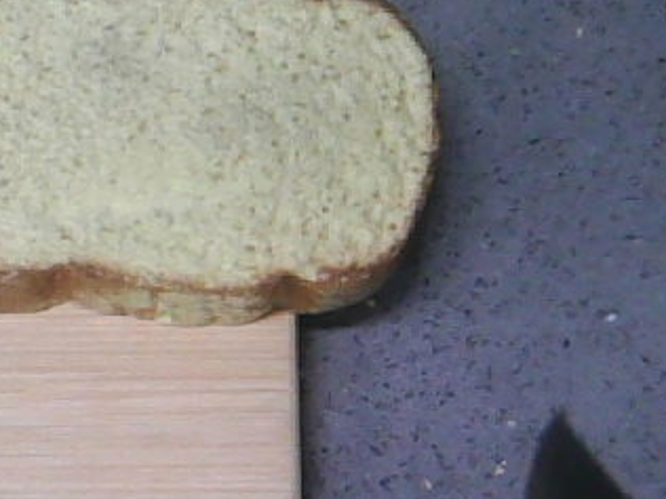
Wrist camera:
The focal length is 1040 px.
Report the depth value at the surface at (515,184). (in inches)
12.7 in

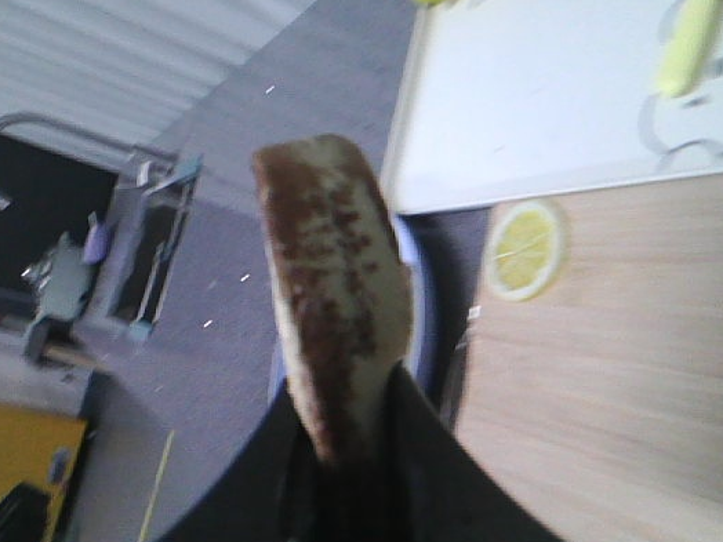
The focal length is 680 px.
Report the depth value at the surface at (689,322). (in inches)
11.4 in

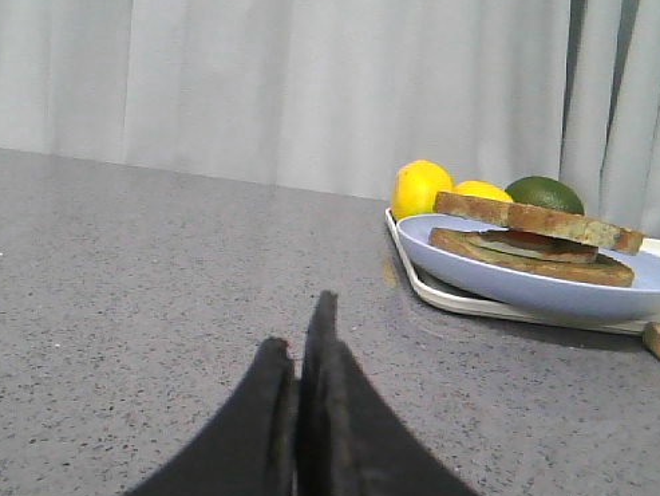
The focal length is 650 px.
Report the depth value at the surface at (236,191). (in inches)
29.2 in

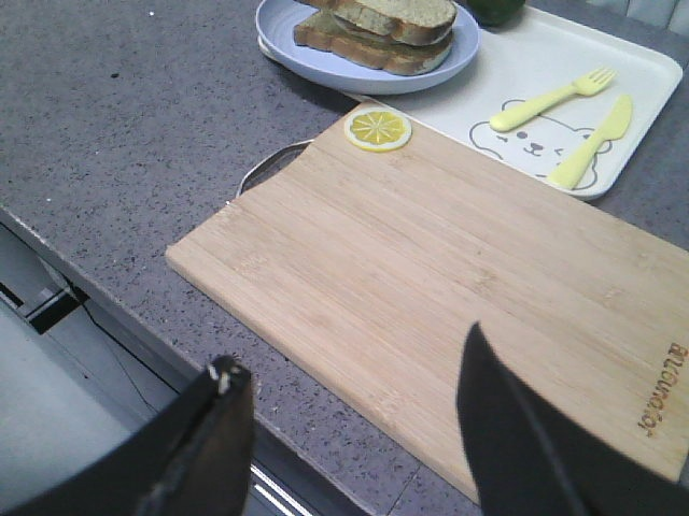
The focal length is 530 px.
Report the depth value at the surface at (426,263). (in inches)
14.6 in

